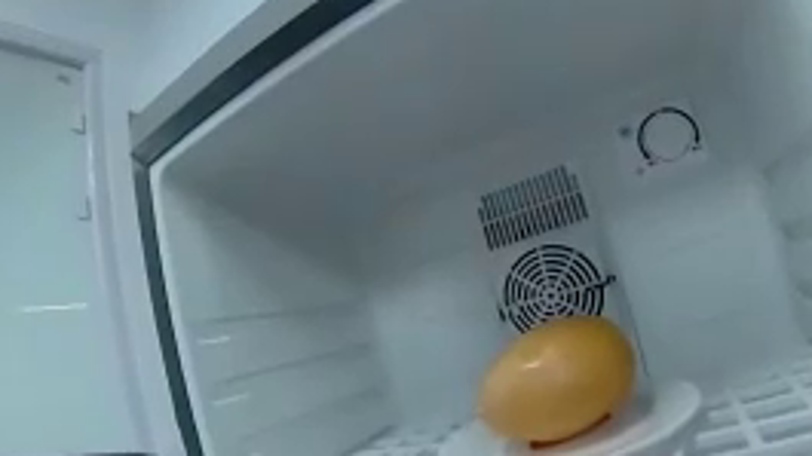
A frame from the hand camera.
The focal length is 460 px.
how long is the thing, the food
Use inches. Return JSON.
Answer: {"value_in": 3.5}
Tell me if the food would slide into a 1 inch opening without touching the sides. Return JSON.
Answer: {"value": false}
